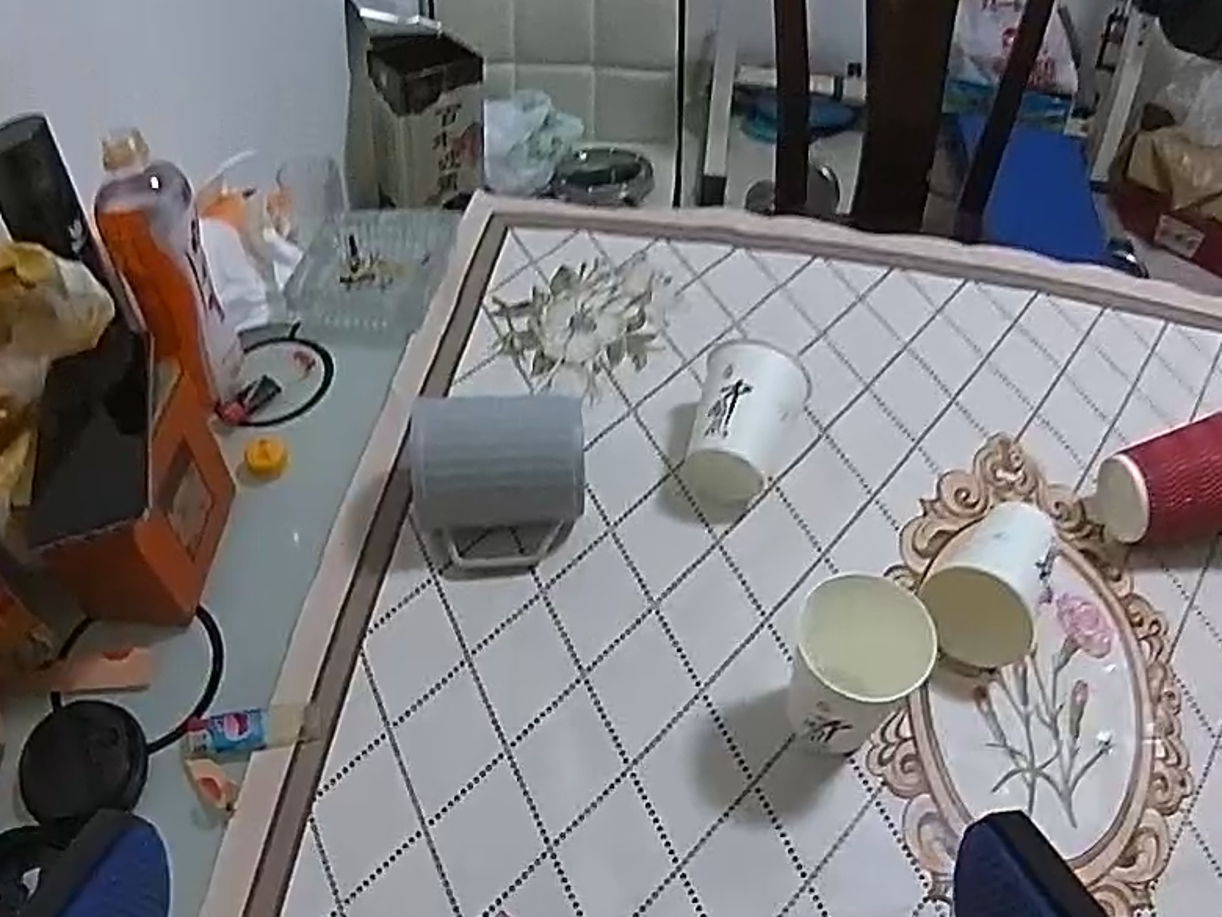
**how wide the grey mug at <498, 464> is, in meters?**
0.102 meters

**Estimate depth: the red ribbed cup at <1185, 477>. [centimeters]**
53.9 centimeters

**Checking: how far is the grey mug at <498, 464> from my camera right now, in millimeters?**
554 millimeters

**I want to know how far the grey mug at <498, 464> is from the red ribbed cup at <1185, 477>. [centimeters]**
45.0 centimeters

